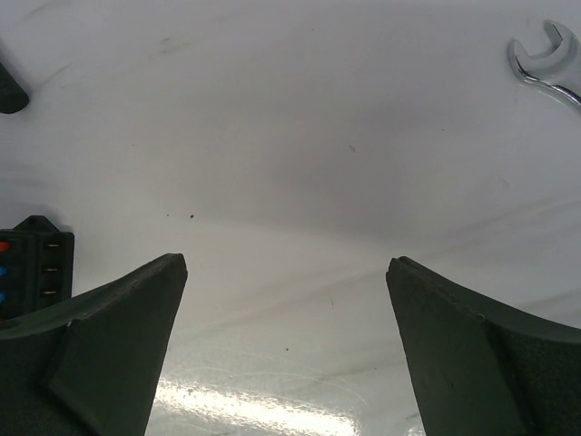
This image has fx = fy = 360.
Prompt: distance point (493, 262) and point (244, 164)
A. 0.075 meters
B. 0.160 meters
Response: B

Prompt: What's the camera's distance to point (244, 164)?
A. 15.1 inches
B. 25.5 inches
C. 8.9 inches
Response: C

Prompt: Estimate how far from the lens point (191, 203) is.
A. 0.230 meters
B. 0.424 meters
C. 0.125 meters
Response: A

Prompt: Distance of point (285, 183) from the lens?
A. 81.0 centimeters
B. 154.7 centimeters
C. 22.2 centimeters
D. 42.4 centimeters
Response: C

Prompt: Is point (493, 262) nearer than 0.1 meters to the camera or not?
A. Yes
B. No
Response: B

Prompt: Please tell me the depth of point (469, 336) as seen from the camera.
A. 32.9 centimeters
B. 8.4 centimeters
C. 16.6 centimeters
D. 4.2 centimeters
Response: B

